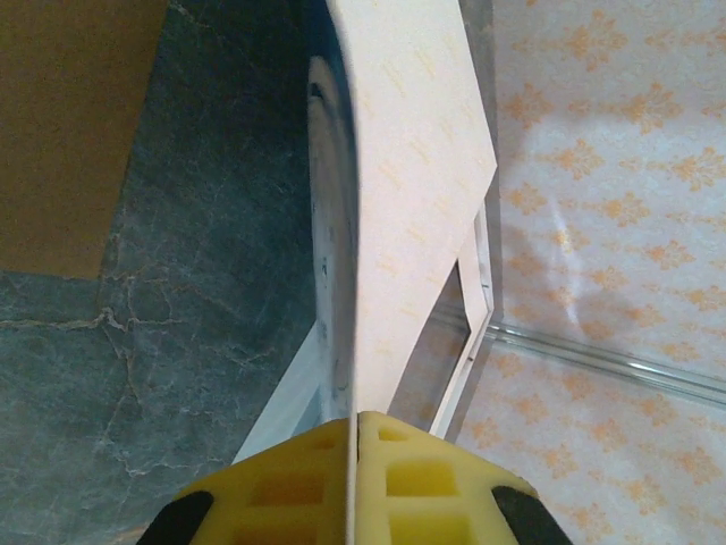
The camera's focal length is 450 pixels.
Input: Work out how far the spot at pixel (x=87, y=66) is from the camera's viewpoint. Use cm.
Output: 14.1cm
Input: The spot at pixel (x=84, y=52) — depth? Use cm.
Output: 14.0cm
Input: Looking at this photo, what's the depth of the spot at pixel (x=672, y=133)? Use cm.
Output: 46.8cm
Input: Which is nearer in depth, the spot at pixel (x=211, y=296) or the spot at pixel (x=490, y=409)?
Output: the spot at pixel (x=211, y=296)
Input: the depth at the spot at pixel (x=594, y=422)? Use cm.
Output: 75.5cm
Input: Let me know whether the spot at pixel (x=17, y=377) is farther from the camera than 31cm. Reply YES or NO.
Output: NO
